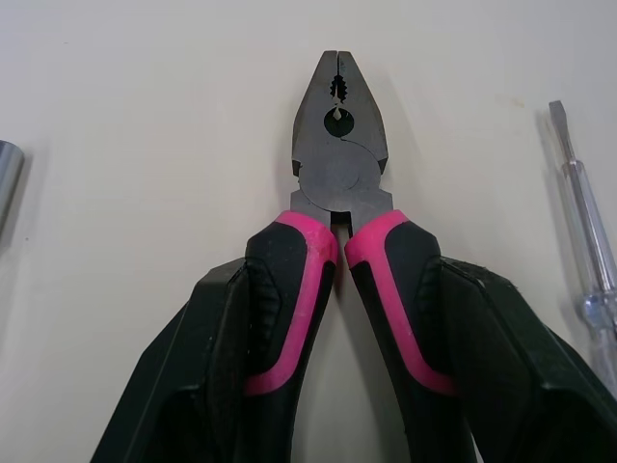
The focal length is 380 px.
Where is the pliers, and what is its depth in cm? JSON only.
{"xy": [339, 145], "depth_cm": 10.1}
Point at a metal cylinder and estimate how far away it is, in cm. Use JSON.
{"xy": [8, 177], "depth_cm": 11.3}
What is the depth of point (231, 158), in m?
0.124
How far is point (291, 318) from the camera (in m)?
0.079
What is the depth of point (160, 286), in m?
0.108
